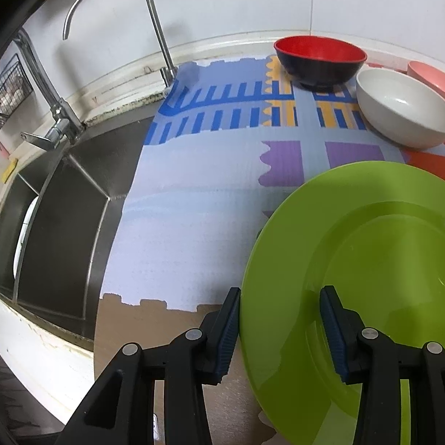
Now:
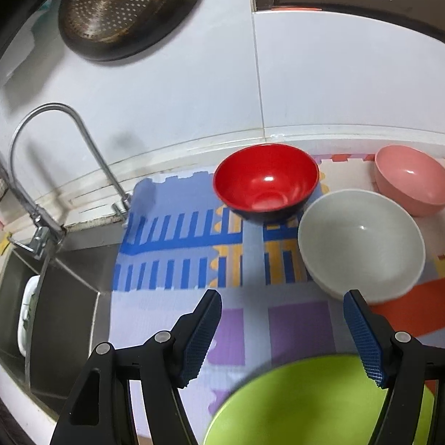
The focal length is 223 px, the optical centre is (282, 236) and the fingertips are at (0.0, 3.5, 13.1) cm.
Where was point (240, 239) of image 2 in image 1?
[292, 97]
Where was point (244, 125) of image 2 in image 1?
[292, 25]
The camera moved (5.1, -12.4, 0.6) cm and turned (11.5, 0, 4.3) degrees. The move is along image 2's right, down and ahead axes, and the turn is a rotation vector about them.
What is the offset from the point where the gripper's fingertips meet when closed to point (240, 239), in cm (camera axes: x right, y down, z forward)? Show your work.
Same point in image 1: (292, 97)
Lens distortion: too large to triangulate
Depth by eye ≈ 26.1 cm
Right of the camera = (x - centre x) * depth / focal length = (240 - 282) * 26.1 / 223 = -4.9 cm
Down from the camera = (y - centre y) * depth / focal length = (239 - 236) * 26.1 / 223 = 0.4 cm
Offset = (right, down, depth) - fingertips = (-4.9, 0.4, 26.1) - (0.0, 3.5, 13.1) = (-4.9, -3.1, 13.0) cm
Would closing now pinch that exact spot? no
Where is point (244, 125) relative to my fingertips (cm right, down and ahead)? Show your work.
Same point in image 1: (292, 25)
Lens distortion: too large to triangulate
Depth by eye ≈ 29.6 cm
Right of the camera ≈ -5.6 cm
Down from the camera ≈ -16.4 cm
Offset = (right, down, depth) - fingertips = (-5.6, -16.4, 29.6) - (0.0, 3.5, 13.1) = (-5.6, -19.9, 16.5) cm
Would closing now pinch that exact spot? no
